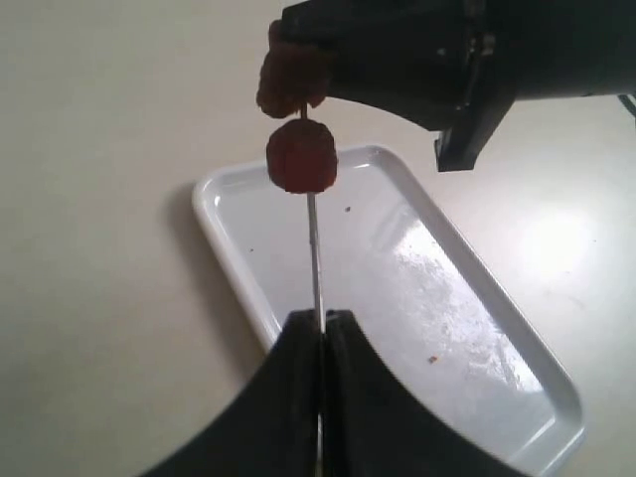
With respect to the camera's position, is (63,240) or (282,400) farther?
(63,240)

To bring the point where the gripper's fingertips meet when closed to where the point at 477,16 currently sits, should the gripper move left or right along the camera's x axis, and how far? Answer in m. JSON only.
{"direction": "right", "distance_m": 0.047}

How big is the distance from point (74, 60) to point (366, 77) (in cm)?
27.7

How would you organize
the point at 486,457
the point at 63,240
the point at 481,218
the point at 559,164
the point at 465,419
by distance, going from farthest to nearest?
the point at 559,164, the point at 481,218, the point at 465,419, the point at 63,240, the point at 486,457

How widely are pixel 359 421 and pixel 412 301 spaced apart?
27.0 cm

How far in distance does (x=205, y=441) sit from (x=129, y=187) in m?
0.261

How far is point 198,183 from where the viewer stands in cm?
31.5

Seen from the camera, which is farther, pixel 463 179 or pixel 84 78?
pixel 463 179

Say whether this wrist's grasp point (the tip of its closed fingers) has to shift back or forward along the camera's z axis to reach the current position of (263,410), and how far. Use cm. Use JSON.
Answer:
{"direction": "back", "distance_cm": 4.5}

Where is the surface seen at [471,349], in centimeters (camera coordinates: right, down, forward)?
(10.4, 8.9, 32.9)

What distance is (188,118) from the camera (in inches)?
14.04

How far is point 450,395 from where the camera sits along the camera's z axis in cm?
30.1

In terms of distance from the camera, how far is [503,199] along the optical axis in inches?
17.83

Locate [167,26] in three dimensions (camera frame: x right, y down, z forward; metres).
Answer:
(-0.124, -0.159, 0.412)

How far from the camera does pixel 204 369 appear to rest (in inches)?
10.01

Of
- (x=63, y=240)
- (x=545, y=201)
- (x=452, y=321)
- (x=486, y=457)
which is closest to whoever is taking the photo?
(x=486, y=457)

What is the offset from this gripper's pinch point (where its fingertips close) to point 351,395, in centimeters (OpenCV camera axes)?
(0.4, -0.3, -4.0)

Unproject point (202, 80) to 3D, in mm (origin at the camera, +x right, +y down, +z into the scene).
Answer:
(-90, -107, 388)

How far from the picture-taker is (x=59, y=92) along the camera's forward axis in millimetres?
325

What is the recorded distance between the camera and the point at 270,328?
0.274 m

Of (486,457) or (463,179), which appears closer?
(486,457)

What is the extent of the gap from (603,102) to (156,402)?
70.1 cm

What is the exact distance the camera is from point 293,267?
312 millimetres

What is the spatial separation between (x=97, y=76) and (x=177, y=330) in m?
0.199

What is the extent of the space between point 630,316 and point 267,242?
32.6cm

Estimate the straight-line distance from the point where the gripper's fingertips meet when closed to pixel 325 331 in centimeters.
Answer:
1.8

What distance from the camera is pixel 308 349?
3.73 inches
